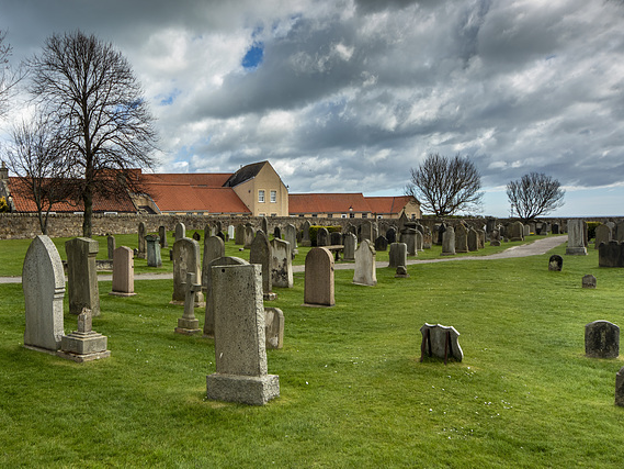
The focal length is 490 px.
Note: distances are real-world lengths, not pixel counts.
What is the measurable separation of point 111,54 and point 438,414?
32740 mm

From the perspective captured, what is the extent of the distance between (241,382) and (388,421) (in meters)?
1.70

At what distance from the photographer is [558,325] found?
10.6m

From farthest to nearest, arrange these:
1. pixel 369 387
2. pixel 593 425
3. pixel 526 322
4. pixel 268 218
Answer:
pixel 268 218, pixel 526 322, pixel 369 387, pixel 593 425

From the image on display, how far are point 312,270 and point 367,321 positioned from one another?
223 centimetres

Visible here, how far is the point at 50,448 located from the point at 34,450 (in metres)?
0.13

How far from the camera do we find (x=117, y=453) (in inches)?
179

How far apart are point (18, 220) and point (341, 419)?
37068mm

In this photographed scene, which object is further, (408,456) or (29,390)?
(29,390)

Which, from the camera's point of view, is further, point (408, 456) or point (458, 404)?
point (458, 404)

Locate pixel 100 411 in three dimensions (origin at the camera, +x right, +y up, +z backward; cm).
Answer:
(-231, -193, -543)

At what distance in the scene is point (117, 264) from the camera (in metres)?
13.5

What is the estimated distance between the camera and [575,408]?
5.82 metres

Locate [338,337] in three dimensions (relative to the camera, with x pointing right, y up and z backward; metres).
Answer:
(0.53, -2.05, -9.73)

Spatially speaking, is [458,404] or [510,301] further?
[510,301]

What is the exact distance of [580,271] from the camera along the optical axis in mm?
19918

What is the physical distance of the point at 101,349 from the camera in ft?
24.3

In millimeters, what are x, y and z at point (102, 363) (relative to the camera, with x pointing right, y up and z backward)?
(-3006, -1845, -7131)

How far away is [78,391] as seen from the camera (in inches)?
236

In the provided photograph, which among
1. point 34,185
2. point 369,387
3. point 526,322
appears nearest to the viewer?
point 369,387

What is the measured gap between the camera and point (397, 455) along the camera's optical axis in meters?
4.51

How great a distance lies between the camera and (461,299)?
45.3 feet

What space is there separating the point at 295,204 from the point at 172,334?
6619 cm
